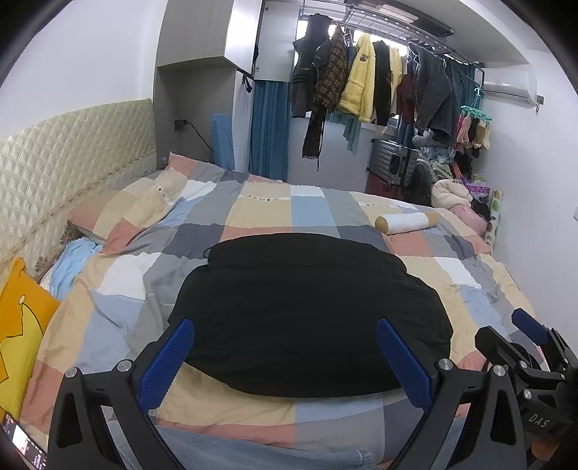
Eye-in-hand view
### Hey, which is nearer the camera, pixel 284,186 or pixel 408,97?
Pixel 284,186

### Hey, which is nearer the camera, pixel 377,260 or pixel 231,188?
Pixel 377,260

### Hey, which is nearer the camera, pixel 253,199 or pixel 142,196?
Pixel 142,196

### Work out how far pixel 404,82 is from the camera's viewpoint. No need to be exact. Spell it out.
One hundred twenty-five centimetres

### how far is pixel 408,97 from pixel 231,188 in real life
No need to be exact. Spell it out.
One hundred sixty-six centimetres

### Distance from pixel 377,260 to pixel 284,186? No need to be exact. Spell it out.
Seventy-three centimetres

